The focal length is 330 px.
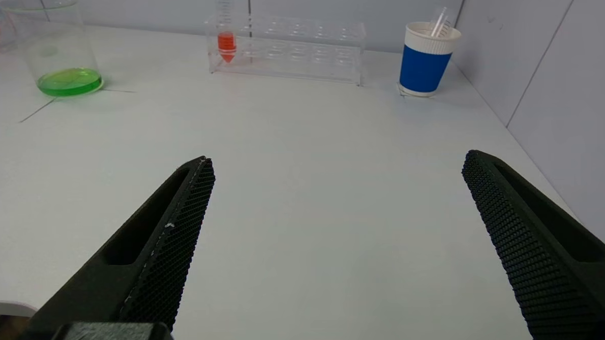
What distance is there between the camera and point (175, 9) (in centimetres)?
65.1

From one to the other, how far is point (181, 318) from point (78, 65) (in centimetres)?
37.6

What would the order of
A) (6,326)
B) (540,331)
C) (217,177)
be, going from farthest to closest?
1. (217,177)
2. (6,326)
3. (540,331)

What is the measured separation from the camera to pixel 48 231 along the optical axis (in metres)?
0.262

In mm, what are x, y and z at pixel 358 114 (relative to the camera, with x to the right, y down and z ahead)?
(75, -75, 444)

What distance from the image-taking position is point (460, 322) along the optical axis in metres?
0.217

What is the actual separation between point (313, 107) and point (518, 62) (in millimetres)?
275

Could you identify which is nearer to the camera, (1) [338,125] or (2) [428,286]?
(2) [428,286]

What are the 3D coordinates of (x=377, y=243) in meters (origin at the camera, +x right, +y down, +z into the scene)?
(0.062, 0.061, 0.271)

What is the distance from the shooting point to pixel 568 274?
0.223 feet

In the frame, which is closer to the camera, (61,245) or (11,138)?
(61,245)

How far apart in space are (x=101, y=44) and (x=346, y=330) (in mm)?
632

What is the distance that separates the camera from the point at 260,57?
1.736 ft

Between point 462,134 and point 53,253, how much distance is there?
17.30 inches

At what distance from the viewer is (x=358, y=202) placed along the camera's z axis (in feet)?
1.013

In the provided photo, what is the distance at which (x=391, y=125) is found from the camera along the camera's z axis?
1.400 ft

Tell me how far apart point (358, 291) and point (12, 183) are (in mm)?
318

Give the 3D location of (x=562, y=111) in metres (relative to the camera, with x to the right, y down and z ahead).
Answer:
(0.276, -0.062, 0.341)

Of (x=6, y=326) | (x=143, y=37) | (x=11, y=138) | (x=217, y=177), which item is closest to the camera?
(x=6, y=326)

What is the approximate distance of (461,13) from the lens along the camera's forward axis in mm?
612

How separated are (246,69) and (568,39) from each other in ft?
1.357

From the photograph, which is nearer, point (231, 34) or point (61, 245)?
point (61, 245)

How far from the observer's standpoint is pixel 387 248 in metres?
0.266
